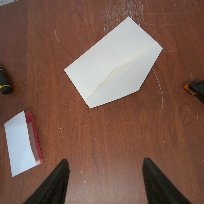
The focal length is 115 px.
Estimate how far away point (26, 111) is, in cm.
30.3
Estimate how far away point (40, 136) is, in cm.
28.2
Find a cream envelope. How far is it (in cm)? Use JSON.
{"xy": [113, 65], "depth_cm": 28.5}
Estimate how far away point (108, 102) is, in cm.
27.0
